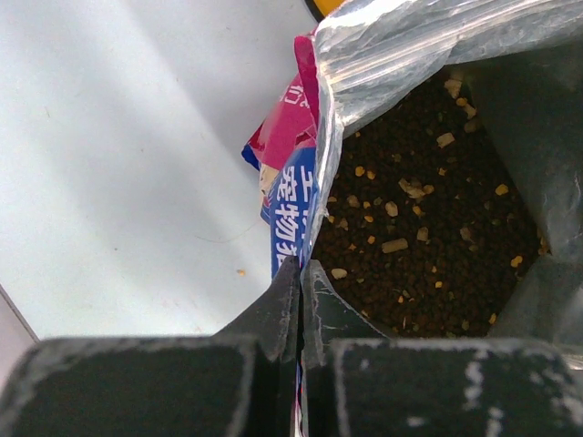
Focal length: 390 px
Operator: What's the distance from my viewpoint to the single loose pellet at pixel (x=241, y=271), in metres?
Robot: 0.442 metres
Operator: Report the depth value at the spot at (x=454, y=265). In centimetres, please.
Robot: 33.8 centimetres
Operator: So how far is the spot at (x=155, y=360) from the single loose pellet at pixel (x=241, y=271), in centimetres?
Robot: 41.4 centimetres
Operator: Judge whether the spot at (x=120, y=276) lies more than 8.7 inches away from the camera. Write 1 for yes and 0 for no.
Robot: 1
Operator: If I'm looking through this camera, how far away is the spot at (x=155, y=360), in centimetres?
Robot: 3.3 centimetres
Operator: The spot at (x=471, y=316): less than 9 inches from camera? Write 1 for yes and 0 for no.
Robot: 0
